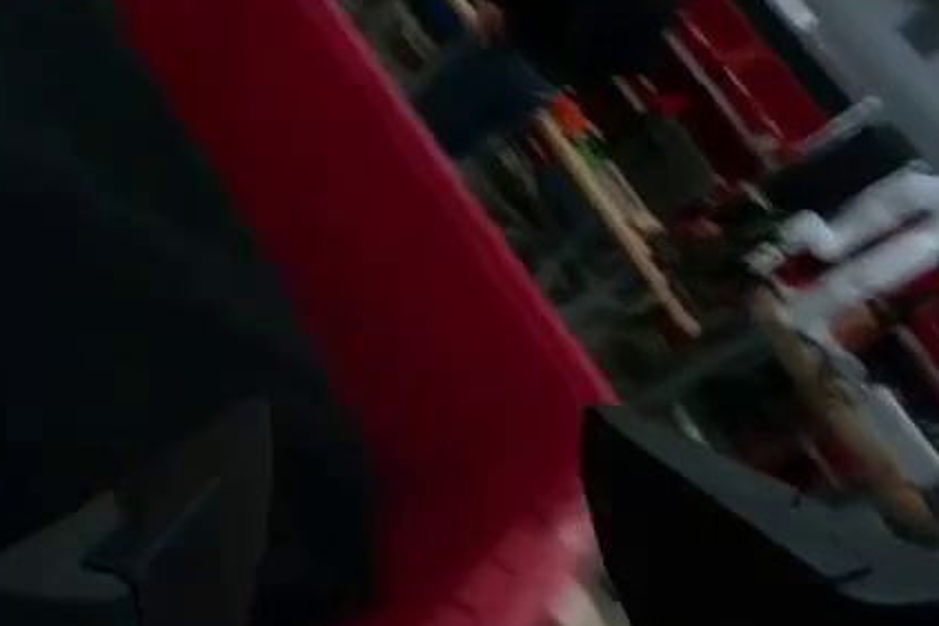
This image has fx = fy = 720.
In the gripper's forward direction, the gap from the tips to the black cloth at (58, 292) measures 11.1cm.
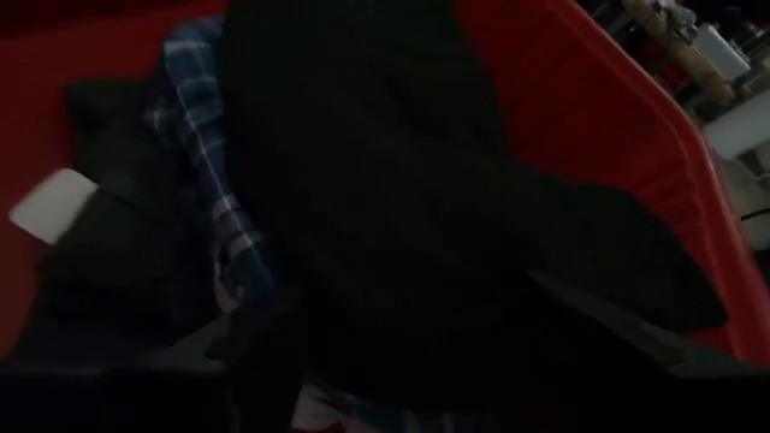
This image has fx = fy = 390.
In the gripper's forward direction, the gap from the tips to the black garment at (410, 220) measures 1.9cm.
